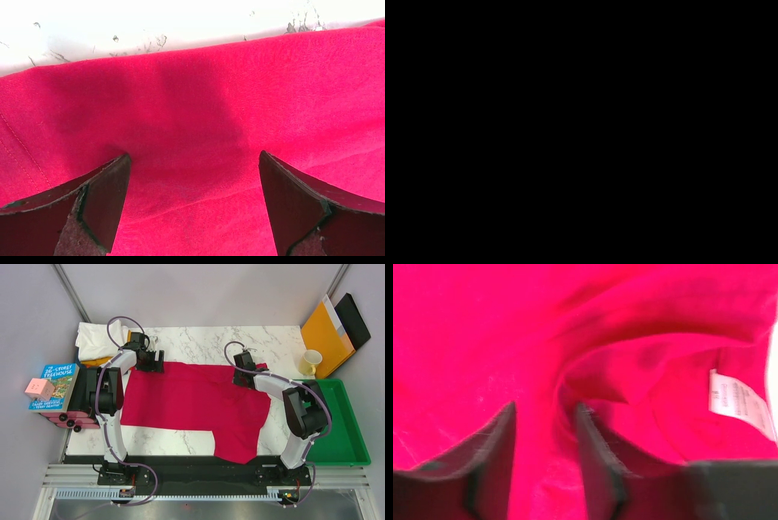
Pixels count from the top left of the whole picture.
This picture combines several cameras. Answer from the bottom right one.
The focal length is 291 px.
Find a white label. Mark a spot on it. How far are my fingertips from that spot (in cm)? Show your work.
Where the fingertips would meet: at (545, 410), depth: about 14.9 cm
White label: at (737, 403), depth: about 15.0 cm
Ahead = object depth - fingertip depth = 15.0 - 14.9 = 0.1 cm
Right of the fingertips: about 10.0 cm
Down from the fingertips: about -0.3 cm
Total distance = sqrt(ahead^2 + right^2 + down^2) = sqrt(0.1^2 + 10.0^2 + (-0.3)^2) = 10.0 cm
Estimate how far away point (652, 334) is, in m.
0.141
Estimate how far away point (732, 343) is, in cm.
13.7
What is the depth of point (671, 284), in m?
0.131
